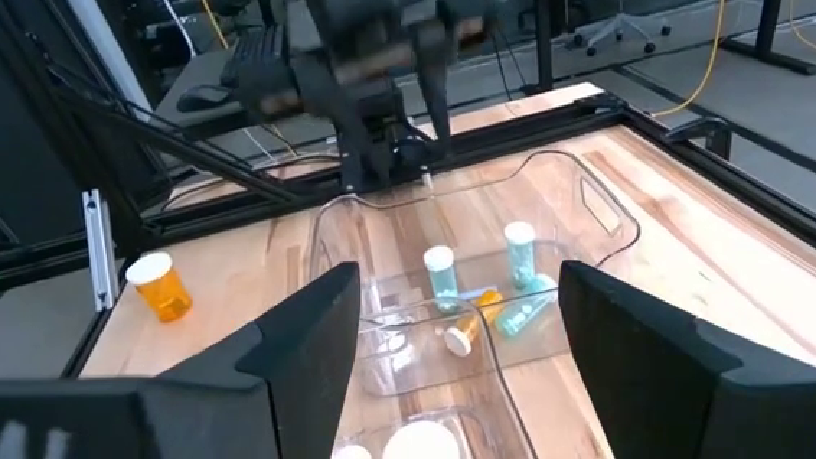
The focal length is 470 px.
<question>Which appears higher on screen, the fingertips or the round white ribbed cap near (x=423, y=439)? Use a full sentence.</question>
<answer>The fingertips are higher in the picture.</answer>
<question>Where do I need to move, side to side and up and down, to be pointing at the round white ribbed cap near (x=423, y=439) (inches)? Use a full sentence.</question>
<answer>Move the gripper 0.4 inches to the left and 6.9 inches down.</answer>
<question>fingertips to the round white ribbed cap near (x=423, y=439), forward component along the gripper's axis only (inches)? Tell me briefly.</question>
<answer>4.5 inches.</answer>
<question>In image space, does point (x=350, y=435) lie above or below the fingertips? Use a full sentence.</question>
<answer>In the image, point (x=350, y=435) is below the fingertips.</answer>
